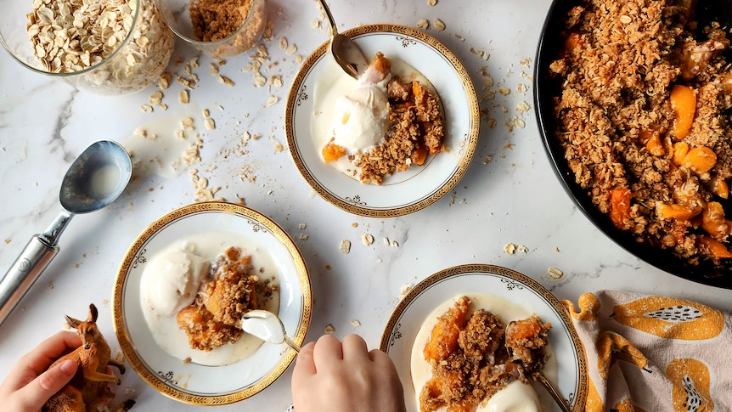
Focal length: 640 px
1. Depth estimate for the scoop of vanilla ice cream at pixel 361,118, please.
0.502 metres
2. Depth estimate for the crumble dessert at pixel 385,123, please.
0.511 metres
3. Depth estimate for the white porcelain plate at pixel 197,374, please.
0.519 metres
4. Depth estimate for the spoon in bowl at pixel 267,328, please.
0.498 metres
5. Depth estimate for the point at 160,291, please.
0.503 metres
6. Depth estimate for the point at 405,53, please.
0.523 metres
